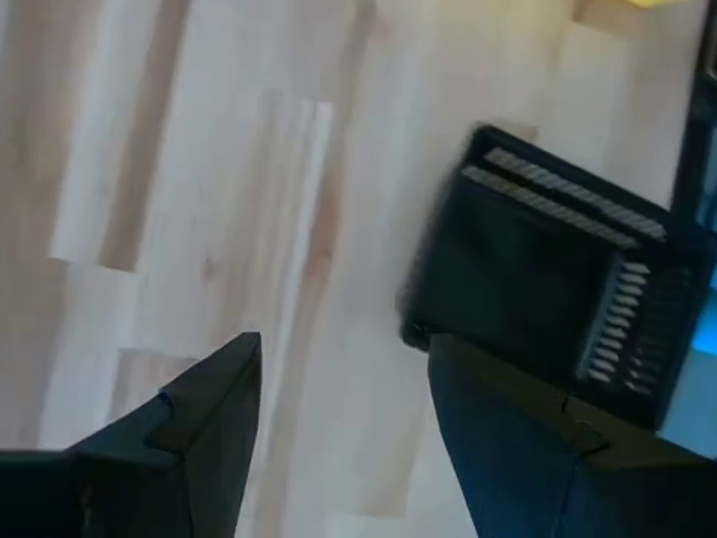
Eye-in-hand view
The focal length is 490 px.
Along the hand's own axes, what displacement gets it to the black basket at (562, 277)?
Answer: Right: 14.7 cm; down: 5.0 cm; forward: 18.8 cm.
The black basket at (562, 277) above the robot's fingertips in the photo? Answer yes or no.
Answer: Yes.
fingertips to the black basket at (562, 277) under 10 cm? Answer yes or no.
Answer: No.
